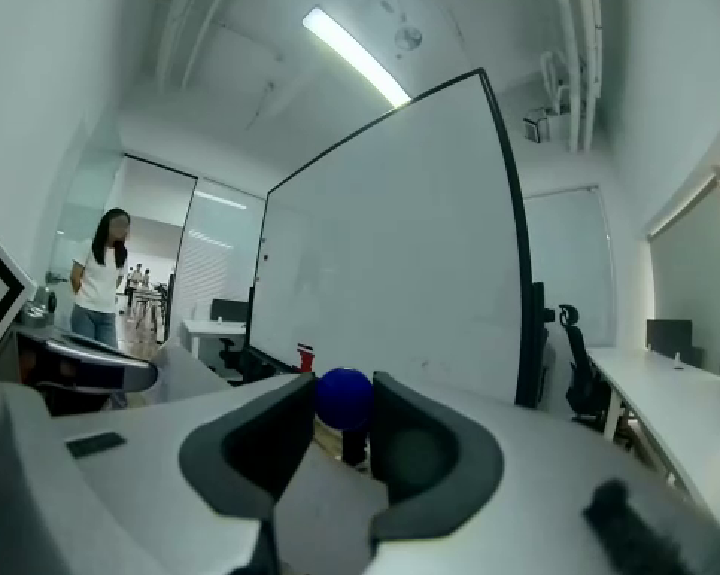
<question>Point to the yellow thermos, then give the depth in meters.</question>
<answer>not in frame</answer>
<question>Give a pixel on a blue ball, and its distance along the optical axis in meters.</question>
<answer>(345, 395), 0.10 metres</answer>
